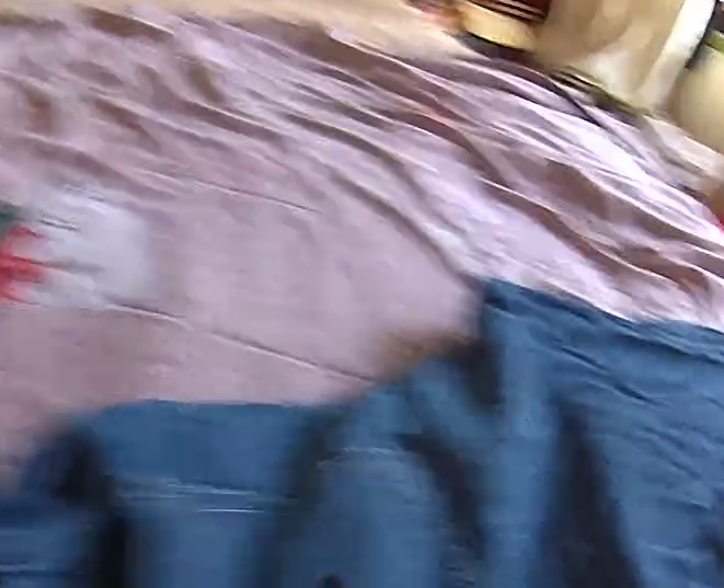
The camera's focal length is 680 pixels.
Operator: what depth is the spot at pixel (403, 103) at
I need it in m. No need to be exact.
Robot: 0.59 m
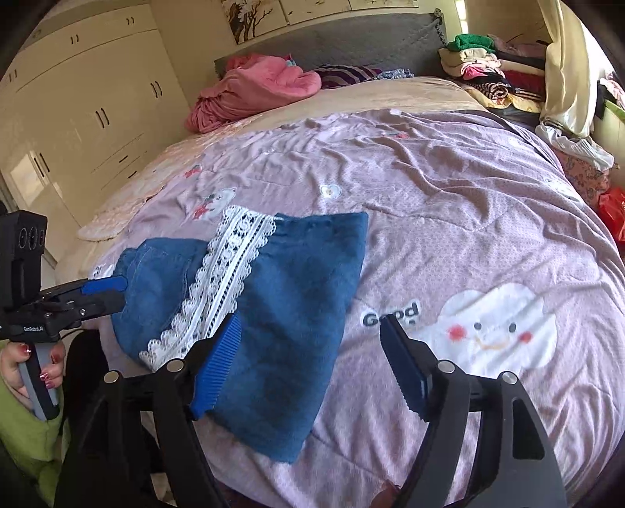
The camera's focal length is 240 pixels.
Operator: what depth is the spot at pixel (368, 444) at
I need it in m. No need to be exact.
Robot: 0.12 m
